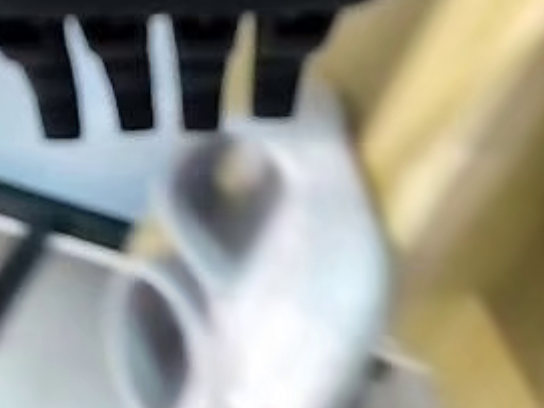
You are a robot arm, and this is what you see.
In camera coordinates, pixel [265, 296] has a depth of 232mm.
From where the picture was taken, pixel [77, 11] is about 70mm away.
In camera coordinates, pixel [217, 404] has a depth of 244mm.
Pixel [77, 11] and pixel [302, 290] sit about 164mm from each other.
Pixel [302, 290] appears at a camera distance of 222mm.
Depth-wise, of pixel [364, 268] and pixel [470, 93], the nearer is pixel [470, 93].
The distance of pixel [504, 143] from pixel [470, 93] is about 23mm.
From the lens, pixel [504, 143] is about 196mm away.
